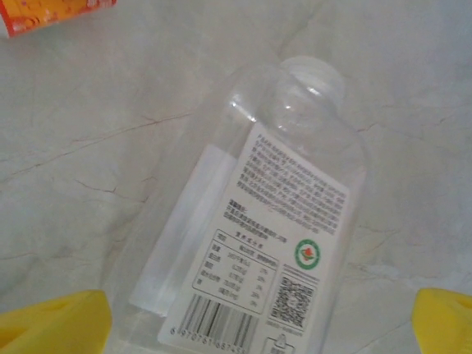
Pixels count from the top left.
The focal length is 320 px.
If I drag the orange label located at (28, 7) straight toward the white label located at (245, 309), which way does it move in the image, left or right?
1: left
2: right
2
Which direction, right or left, should a viewer glance to move from the white label located at (245, 309) over to the orange label located at (28, 7) in this picture?
1: left
2: right
1
